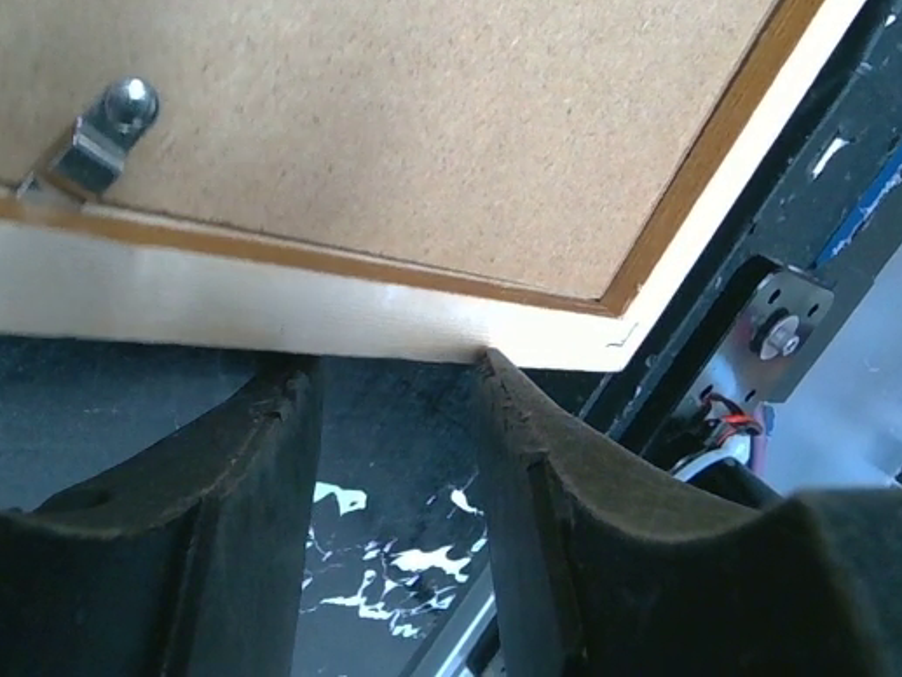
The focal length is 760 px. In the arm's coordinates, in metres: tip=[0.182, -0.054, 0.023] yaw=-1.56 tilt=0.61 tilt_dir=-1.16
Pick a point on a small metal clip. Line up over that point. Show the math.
Small metal clip: at (82, 163)
Spot straight below the gripper: (392, 355)
Error right in the picture: about -0.045 m
Error up in the picture: about 0.055 m
Picture right, in the arm's axes = (cos(yaw), sin(yaw)) = (cos(-1.56), sin(-1.56)) = (0.011, -1.000)
Picture up, in the arm's axes = (-sin(yaw), cos(yaw)) = (1.000, 0.011)
Move = error right * picture right + error up * picture up = -0.045 * (0.011, -1.000) + 0.055 * (1.000, 0.011) = (0.055, 0.046) m
New position = tip + move = (0.182, -0.054) + (0.055, 0.046) = (0.237, -0.008) m
Length of the move = sqrt(0.055^2 + 0.046^2) = 0.072 m
Lined up before the move (within 0.02 m)? 0.072 >= 0.02, so no
